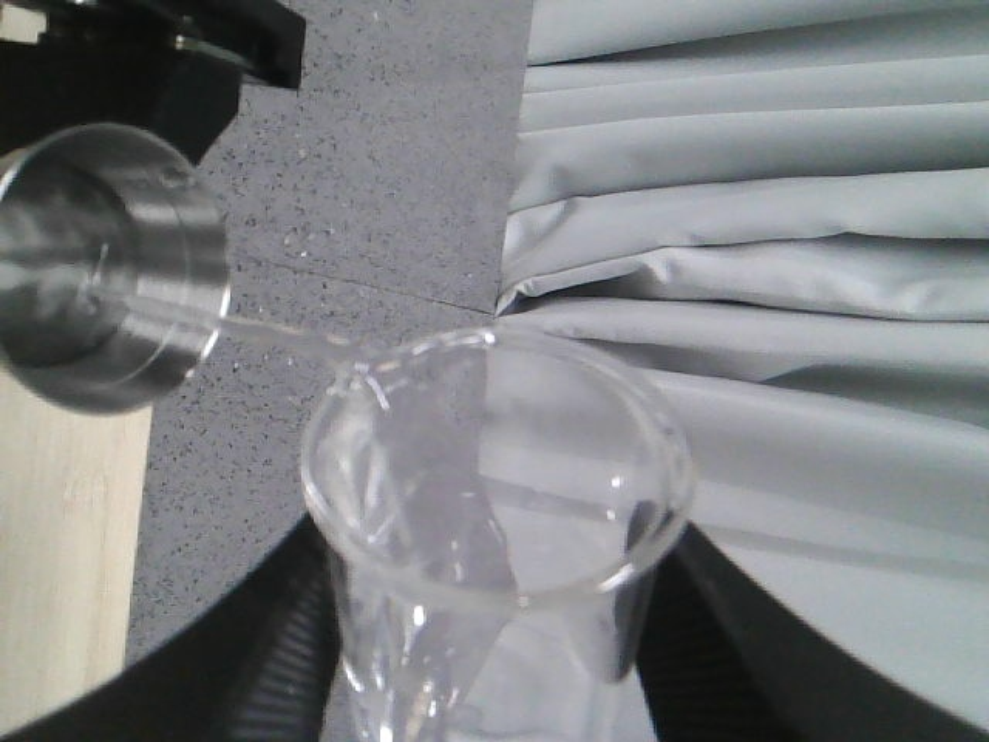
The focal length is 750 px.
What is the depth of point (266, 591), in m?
0.088
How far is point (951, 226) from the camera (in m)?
0.462
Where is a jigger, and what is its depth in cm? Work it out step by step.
Position in the image: (102, 262)
Edge pixels: (115, 124), (115, 413)
Apparent span = 413 - 124 = 289 px
Real span ≈ 4.5 cm
Depth = focal length × real span / apparent span = 750 × 4.5 / 289 = 11.7 cm
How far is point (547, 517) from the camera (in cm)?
12.8
